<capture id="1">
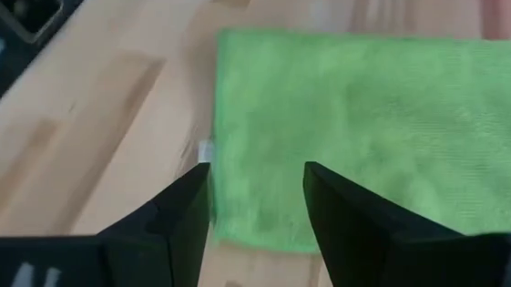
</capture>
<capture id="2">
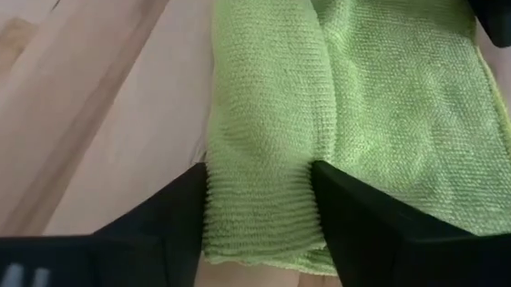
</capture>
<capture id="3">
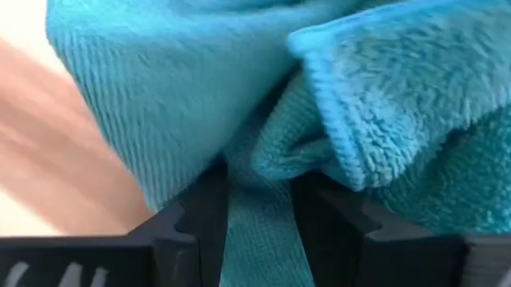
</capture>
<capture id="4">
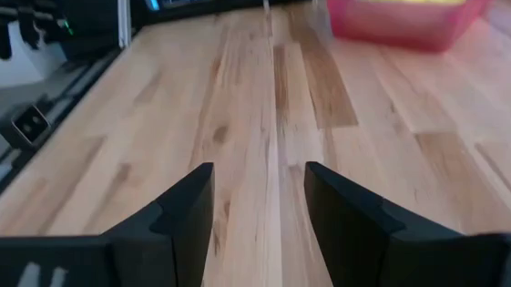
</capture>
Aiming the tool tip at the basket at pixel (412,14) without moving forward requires 23 cm to the right and 6 cm up.
